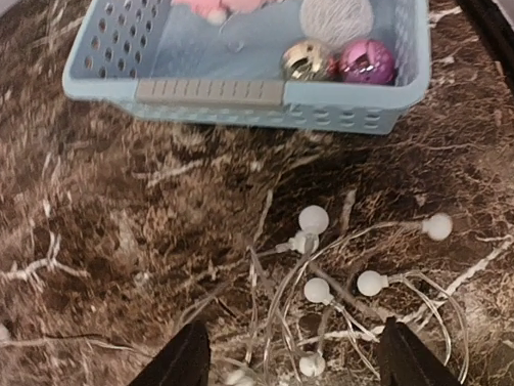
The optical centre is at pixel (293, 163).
<question>Tell me the x, y and z of the small round white bulb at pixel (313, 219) as seen from the camera, in millimetres, with x forward, y right, z up.</question>
<answer>[221, 13, -36]</answer>
